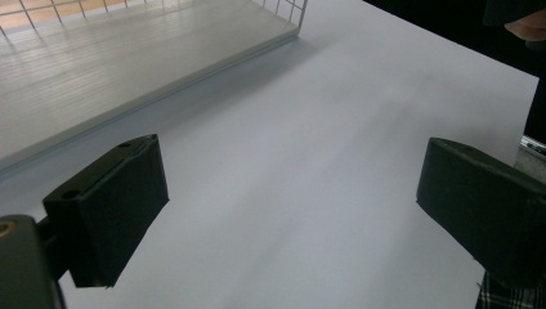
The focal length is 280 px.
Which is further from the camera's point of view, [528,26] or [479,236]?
[528,26]

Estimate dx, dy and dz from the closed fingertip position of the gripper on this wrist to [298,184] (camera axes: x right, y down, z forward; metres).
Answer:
(0.011, 0.024, 0.126)

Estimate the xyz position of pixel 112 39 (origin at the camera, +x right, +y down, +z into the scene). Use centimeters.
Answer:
(-17.4, -12.5, 30.1)

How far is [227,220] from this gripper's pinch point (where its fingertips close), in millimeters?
114

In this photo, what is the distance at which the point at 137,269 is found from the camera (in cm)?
17.5

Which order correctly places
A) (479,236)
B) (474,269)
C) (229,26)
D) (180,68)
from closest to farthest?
(479,236), (474,269), (180,68), (229,26)

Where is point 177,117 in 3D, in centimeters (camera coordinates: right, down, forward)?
(-9.0, -3.5, 26.3)

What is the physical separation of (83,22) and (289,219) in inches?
12.45

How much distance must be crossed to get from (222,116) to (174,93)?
0.057m

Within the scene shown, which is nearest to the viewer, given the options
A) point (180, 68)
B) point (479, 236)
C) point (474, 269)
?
point (479, 236)

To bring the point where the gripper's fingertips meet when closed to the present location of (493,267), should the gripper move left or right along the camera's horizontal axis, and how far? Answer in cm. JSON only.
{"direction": "right", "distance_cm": 4.7}

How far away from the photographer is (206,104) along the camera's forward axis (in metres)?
0.280

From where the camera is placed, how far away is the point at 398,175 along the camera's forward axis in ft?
0.863

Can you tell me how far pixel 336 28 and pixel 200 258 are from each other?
0.394 meters

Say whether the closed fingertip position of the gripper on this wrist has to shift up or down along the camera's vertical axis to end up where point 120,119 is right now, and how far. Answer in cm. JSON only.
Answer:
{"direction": "up", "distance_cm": 3.4}

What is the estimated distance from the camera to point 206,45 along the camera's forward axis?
0.321m

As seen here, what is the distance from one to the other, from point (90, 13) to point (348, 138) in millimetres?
330

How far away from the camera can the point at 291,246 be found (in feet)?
0.662

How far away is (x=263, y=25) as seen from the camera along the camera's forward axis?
373 millimetres

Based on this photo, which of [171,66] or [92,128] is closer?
[92,128]

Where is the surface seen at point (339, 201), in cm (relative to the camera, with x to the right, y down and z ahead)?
(5.5, 3.9, 23.4)

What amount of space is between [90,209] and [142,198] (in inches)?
0.75

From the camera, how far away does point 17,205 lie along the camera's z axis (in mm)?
187

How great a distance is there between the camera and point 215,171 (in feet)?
0.761

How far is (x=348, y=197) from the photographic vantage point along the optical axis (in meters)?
0.238

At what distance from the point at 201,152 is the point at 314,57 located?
21.7cm
